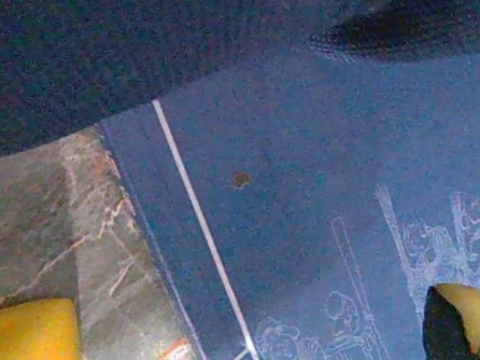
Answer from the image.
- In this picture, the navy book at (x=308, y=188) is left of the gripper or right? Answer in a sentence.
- To line up with the navy book at (x=308, y=188), the gripper must shift right.
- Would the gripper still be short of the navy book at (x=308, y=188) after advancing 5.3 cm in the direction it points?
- no
